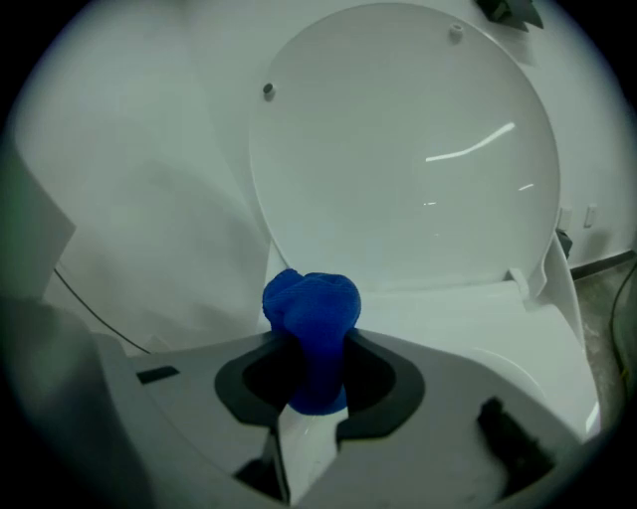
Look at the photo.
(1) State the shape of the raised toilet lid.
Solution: Rounded, roughly oval
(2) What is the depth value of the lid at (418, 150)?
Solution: 0.114 m
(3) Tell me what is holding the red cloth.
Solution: The cloth is blue; black gripper fingers hold it.
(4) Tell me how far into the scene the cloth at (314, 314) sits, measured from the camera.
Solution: 0.080 m
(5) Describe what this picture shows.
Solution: A gripper with black fingers holds a bunched-up blue cloth in front of a white toilet with its lid raised against a white wall.
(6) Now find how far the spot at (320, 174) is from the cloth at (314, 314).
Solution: 0.146 m
